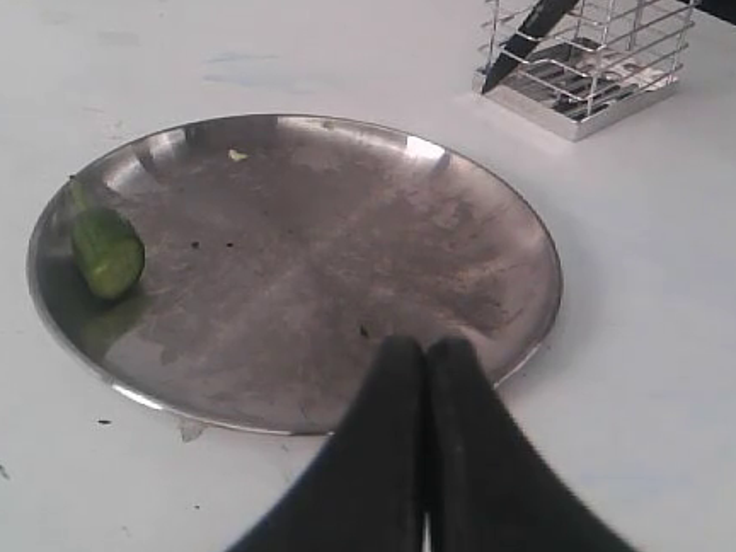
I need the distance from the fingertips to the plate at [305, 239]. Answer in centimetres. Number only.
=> 35.0
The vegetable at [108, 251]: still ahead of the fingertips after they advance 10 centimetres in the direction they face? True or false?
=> true
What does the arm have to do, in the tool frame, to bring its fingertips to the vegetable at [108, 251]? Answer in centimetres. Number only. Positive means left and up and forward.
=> 14.4, -9.9, 25.4
